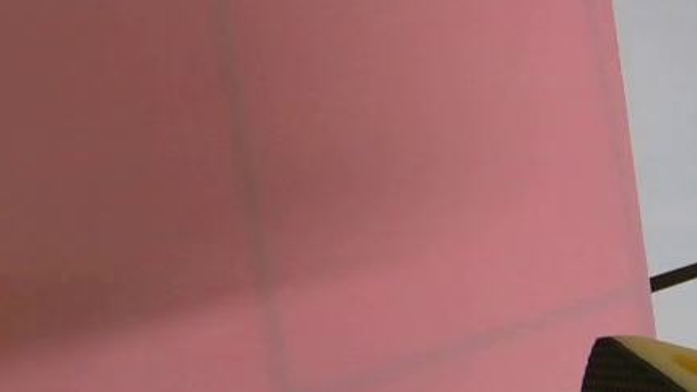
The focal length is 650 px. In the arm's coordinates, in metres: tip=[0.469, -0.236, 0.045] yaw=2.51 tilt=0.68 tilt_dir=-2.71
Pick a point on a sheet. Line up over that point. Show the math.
Sheet: at (238, 143)
Where the gripper would land: (210, 326)
Gap right in the image ~ 0.006 m
Gap up in the image ~ 0.036 m
Image right, in the arm's axes = (cos(yaw), sin(yaw)) = (cos(2.51), sin(2.51)) = (-0.807, 0.590)
Image up, in the arm's axes = (-sin(yaw), cos(yaw)) = (-0.590, -0.807)
Move = gap right * image right + gap up * image up = 0.006 * (-0.807, 0.590) + 0.036 * (-0.590, -0.807) = (-0.026, -0.026) m
Goal = tip + move = (0.469, -0.236) + (-0.026, -0.026) = (0.443, -0.262) m
Length of the move = sqrt((-0.026)**2 + (-0.026)**2) = 0.037 m
Lined up before moving (within 0.02 m)? 0.037 >= 0.02, so no
